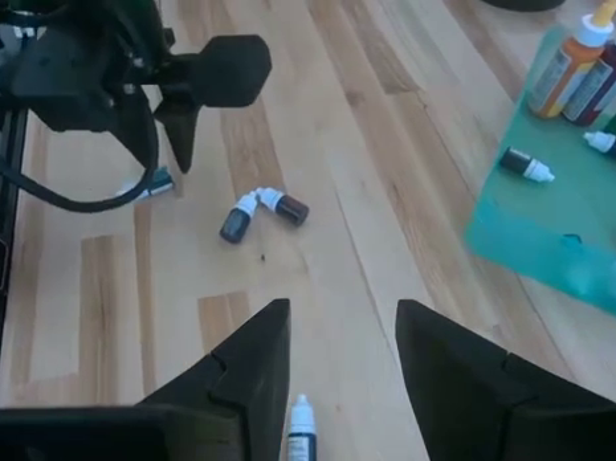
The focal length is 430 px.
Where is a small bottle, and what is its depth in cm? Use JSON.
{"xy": [574, 60], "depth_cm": 38.7}
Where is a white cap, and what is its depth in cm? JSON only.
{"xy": [304, 425], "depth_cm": 27.2}
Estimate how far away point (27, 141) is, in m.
0.409
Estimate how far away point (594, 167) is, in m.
0.412
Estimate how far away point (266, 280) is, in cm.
34.3
